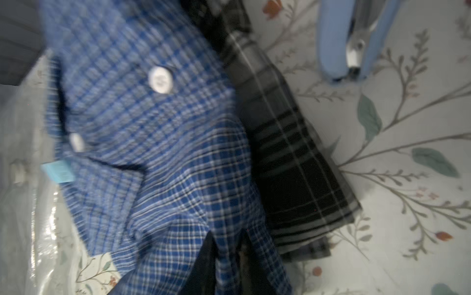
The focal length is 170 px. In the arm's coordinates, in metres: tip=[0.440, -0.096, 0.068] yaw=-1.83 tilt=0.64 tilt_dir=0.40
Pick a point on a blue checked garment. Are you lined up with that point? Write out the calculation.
Blue checked garment: pixel (162, 185)
Where the gripper would land if lowered vertically: (230, 239)
Error right in the image ≈ -0.048 m
Error up in the image ≈ 0.026 m
Image right, in the arm's axes = (cos(yaw), sin(yaw)) = (cos(-1.83), sin(-1.83)) = (-0.256, -0.967)
Image up, in the arm's axes = (-sin(yaw), cos(yaw)) = (0.967, -0.256)
Move = error right * image right + error up * image up = -0.048 * (-0.256, -0.967) + 0.026 * (0.967, -0.256) = (0.037, 0.040) m
Target = tip + move = (0.440, -0.096) + (0.037, 0.040) = (0.477, -0.056) m
Distance to move = sqrt(0.037^2 + 0.040^2) = 0.054 m
Lined up (within 0.02 m)? 0.054 >= 0.02, so no
